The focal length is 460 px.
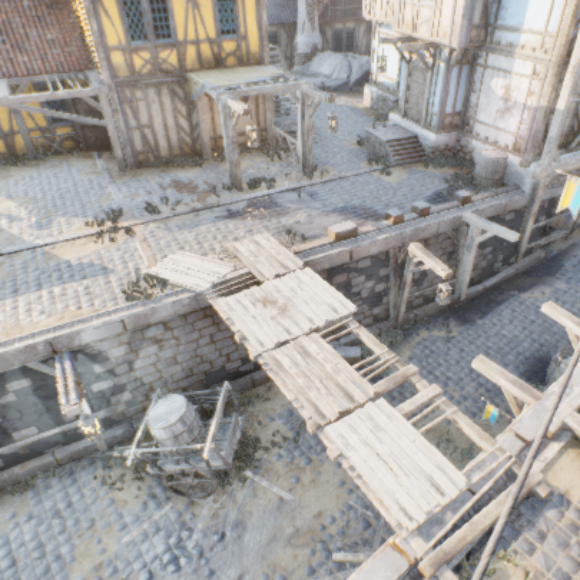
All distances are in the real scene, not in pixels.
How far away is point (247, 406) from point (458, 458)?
18.3ft

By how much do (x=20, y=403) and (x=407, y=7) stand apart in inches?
690

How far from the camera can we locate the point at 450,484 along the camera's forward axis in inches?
258

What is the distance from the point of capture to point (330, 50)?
2936 centimetres

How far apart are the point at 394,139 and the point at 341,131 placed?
3902 millimetres

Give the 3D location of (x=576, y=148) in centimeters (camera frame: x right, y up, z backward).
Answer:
(1011, 499, -1541)

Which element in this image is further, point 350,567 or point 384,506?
point 350,567

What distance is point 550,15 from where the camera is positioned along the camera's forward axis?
1282cm

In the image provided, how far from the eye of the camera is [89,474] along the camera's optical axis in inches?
437

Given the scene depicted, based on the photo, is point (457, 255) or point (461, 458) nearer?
point (461, 458)

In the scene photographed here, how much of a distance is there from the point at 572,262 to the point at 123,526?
16418 millimetres

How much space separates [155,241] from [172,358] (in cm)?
354

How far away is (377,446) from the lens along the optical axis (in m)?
7.14

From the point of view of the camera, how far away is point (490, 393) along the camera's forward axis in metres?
12.3

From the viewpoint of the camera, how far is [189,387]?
480 inches

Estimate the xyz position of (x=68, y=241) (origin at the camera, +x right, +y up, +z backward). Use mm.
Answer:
(-6129, 1354, -13373)

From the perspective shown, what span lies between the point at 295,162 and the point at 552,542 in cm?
1450

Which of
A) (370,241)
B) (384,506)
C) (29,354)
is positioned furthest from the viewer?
(370,241)

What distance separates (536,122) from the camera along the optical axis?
14.0m

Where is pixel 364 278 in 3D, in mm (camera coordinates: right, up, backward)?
(2243, 338, -13405)

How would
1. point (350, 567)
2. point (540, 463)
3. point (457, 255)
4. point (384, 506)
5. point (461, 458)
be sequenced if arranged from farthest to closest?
point (457, 255) → point (461, 458) → point (350, 567) → point (540, 463) → point (384, 506)

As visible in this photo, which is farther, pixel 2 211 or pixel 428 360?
pixel 2 211

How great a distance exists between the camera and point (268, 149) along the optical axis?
60.5 feet
